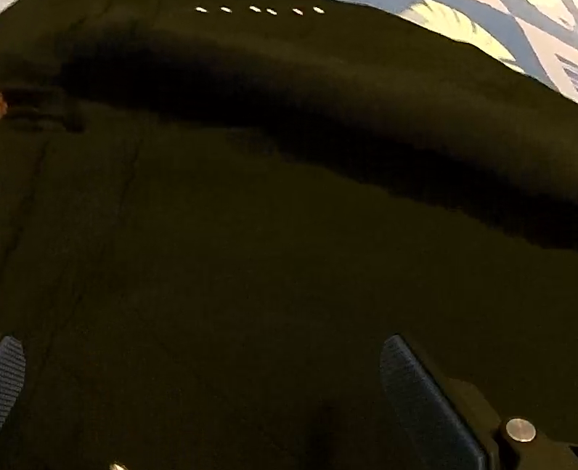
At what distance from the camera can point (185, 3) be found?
8.93 inches

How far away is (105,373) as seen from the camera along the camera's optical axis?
4.91 inches

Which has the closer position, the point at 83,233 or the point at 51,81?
the point at 83,233

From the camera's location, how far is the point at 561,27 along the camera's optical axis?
0.442 m

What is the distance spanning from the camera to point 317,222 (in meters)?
0.175

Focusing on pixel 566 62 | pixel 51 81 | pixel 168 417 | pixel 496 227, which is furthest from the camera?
pixel 566 62

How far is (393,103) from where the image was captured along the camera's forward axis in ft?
0.630

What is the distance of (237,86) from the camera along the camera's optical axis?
0.597ft

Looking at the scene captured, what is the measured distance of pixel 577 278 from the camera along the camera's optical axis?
208 millimetres

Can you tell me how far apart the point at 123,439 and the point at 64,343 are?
3.6cm

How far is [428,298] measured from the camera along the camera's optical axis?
0.173 m

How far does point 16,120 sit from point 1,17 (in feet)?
0.292

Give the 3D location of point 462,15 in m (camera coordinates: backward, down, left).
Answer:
(-0.349, -0.192, -0.167)

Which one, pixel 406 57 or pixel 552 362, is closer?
pixel 552 362

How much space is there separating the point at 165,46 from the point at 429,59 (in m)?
0.171

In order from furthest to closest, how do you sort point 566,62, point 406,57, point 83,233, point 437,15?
point 566,62 > point 437,15 > point 406,57 > point 83,233

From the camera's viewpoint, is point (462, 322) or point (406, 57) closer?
point (462, 322)

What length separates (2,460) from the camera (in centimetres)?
10.1

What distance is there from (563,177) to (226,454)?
0.212 meters

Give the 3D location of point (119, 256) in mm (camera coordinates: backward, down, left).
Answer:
(-145, 8, 58)

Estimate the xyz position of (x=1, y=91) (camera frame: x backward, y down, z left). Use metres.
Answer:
(-0.163, -0.065, 0.128)

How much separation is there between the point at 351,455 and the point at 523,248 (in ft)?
0.449

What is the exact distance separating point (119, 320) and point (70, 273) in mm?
24
